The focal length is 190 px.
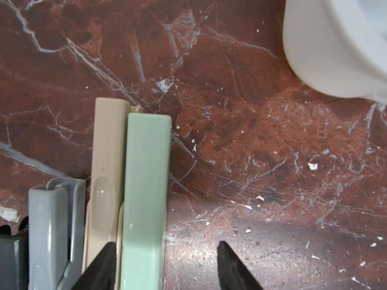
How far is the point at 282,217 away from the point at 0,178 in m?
0.243

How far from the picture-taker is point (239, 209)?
151mm

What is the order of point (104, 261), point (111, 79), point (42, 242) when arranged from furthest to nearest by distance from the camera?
point (111, 79)
point (42, 242)
point (104, 261)

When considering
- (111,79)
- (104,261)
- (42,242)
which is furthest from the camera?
(111,79)

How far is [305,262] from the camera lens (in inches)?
6.03

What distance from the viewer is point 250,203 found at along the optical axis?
151 millimetres

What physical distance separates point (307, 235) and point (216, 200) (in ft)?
0.225

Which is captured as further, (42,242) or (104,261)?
(42,242)

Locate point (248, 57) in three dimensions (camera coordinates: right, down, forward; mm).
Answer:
(39, -61, 147)

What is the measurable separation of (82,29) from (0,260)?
0.576ft

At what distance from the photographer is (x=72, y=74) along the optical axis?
146 millimetres

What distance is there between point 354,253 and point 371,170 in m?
0.057

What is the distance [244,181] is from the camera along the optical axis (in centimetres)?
15.1

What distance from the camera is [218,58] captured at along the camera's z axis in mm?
147

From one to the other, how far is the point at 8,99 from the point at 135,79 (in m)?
0.119

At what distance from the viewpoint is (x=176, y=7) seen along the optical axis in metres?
0.145

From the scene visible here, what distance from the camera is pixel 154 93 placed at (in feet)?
0.483

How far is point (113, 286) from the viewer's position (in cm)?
8.7

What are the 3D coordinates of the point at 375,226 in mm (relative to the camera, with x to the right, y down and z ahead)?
(125, 54, 153)

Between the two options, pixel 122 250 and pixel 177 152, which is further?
pixel 177 152

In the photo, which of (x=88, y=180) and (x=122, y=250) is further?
(x=88, y=180)

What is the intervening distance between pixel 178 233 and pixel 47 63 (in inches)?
6.85

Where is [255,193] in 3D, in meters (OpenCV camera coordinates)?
(0.045, 0.035, 0.151)
